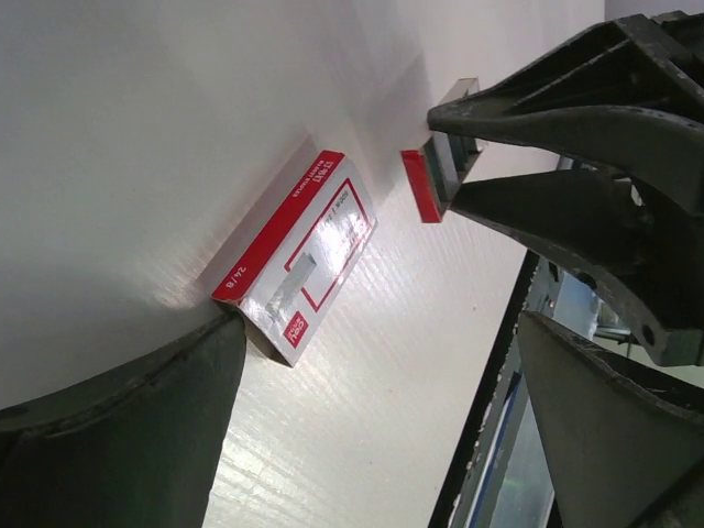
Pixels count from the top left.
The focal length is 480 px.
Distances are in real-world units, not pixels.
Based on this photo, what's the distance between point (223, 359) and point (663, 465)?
10.6cm.
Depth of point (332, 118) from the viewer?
18.1cm.
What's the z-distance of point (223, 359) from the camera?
13.4cm.
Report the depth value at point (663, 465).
6.9cm.
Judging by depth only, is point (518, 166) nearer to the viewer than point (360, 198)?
No.
